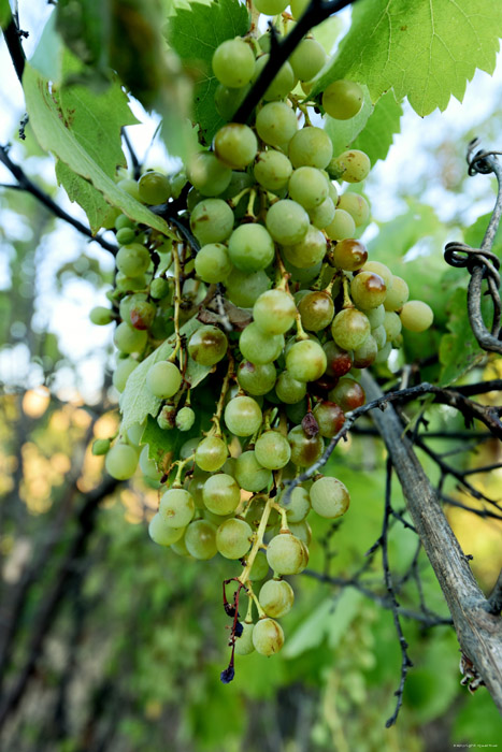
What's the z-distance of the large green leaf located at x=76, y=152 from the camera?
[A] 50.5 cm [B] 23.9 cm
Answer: [B] 23.9 cm
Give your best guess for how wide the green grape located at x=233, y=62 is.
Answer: 1.5 cm
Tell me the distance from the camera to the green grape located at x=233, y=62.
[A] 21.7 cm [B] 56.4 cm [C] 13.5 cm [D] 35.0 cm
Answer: [A] 21.7 cm
